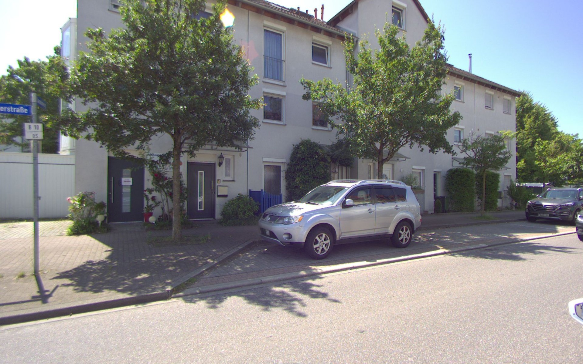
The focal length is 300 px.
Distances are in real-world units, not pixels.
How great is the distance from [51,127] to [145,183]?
4.73 metres

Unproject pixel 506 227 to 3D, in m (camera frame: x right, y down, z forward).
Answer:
(8.12, 1.59, 11.39)

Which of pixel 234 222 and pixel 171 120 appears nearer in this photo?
pixel 171 120

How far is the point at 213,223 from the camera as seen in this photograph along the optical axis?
399 inches

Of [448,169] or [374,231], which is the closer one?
[374,231]

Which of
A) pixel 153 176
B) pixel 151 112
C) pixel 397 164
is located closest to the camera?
pixel 151 112

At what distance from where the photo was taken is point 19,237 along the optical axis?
7220 millimetres

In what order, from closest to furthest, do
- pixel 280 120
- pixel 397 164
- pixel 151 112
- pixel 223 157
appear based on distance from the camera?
pixel 151 112 → pixel 223 157 → pixel 280 120 → pixel 397 164

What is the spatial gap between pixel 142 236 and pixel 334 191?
16.9 ft

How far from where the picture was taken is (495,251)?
24.5 ft

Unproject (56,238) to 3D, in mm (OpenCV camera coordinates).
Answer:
(-5552, 1228, 6998)

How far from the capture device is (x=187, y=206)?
35.8 feet

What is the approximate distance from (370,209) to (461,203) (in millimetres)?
12694

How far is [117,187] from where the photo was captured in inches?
386

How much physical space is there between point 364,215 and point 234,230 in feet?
12.4

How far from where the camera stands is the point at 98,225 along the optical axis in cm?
834

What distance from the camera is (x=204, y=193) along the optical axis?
1124 centimetres

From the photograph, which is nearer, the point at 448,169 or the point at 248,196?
the point at 248,196

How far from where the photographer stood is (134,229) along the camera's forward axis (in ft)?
28.1

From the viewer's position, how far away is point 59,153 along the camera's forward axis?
38.6 feet

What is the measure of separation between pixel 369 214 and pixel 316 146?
552cm

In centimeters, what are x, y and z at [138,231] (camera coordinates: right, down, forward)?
(-433, 126, 835)

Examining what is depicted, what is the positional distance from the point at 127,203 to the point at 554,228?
15.5 m
